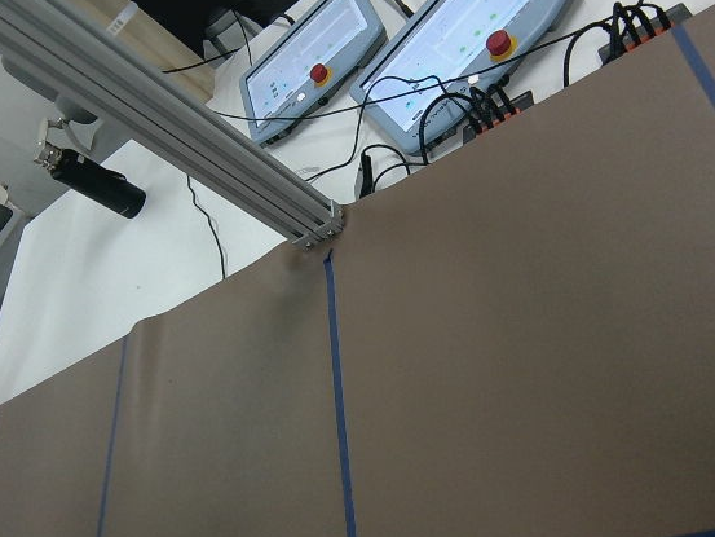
1. Depth to the surface at x=89, y=211, please. Give it in centimetres. A rough figure will do. Digits only.
145
2. Depth to the surface at x=185, y=335, please. Give it in centimetres. A rough figure will do. Digits only.
80
3. Depth to the surface at x=463, y=374, please. Give it in centimetres. A rough figure will do. Digits only.
52
